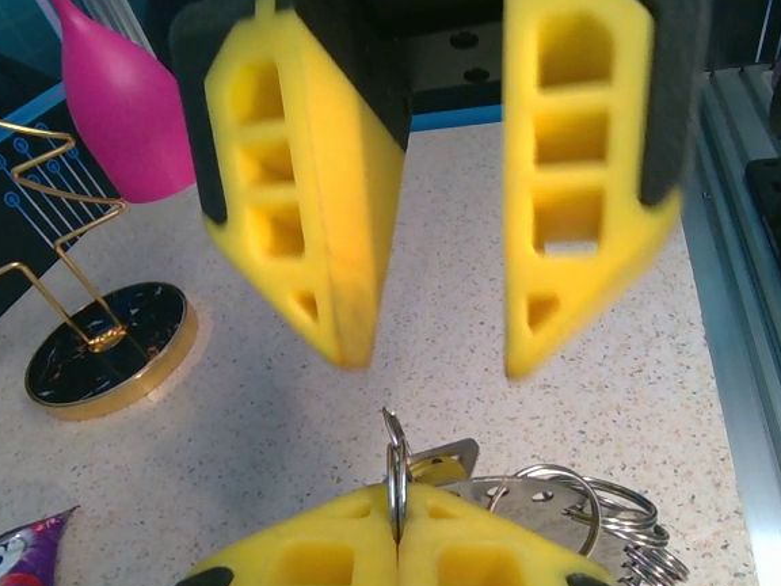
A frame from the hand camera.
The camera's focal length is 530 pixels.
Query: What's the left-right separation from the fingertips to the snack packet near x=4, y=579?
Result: My estimate is 0.24 meters left.
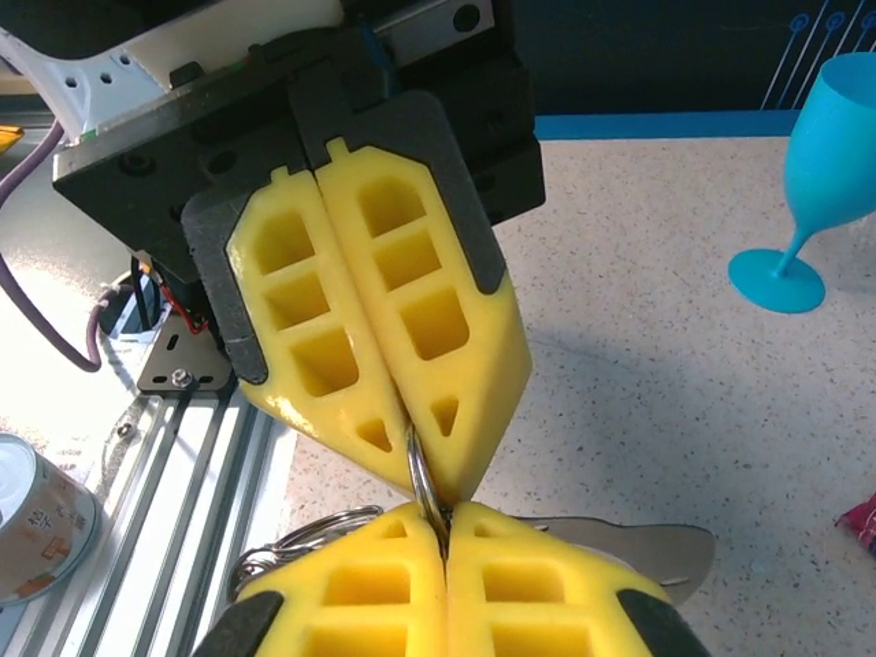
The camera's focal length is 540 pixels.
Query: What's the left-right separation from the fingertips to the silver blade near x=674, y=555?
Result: My estimate is 0.13 meters right.
